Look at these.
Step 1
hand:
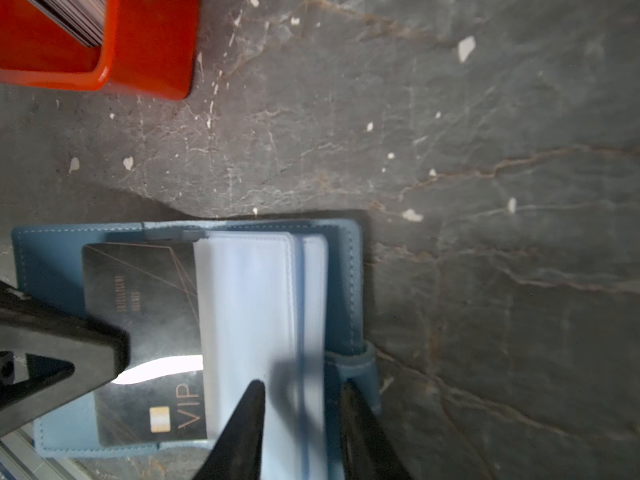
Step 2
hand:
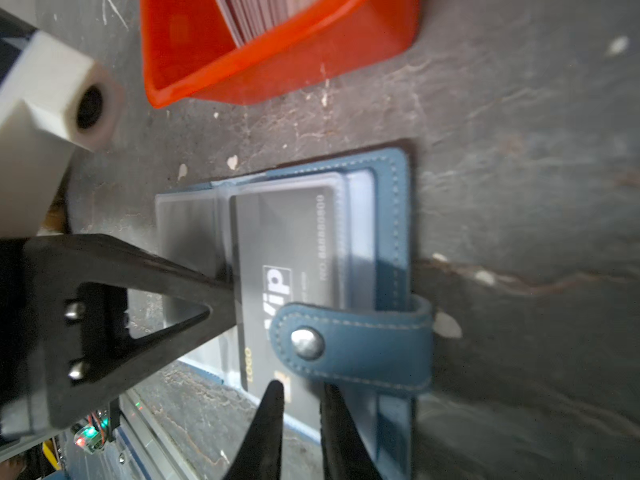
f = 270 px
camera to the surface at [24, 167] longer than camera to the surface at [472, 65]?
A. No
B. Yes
B. Yes
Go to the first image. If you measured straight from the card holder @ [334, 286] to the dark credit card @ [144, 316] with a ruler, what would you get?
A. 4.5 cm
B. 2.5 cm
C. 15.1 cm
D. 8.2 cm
D. 8.2 cm
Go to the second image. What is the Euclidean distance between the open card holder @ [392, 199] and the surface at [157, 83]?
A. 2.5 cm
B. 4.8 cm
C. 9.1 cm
C. 9.1 cm
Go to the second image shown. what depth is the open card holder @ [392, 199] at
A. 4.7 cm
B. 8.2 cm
B. 8.2 cm
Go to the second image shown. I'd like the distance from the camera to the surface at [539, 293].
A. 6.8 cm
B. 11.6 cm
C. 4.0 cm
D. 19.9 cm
A. 6.8 cm
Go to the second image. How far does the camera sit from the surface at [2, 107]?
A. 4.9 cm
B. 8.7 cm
B. 8.7 cm
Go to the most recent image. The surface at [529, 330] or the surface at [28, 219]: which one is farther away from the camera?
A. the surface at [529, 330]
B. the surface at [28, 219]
B. the surface at [28, 219]
